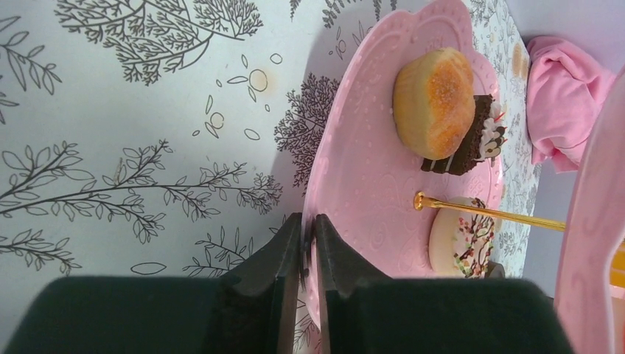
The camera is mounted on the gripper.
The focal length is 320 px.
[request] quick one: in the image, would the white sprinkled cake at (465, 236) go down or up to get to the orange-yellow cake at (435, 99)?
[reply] Up.
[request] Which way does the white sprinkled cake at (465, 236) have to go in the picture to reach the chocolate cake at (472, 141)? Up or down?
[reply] Up.
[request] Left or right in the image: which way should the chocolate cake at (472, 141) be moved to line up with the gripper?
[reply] Left.
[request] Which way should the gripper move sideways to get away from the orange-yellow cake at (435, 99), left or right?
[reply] Left.
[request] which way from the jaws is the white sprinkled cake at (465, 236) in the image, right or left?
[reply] Right.
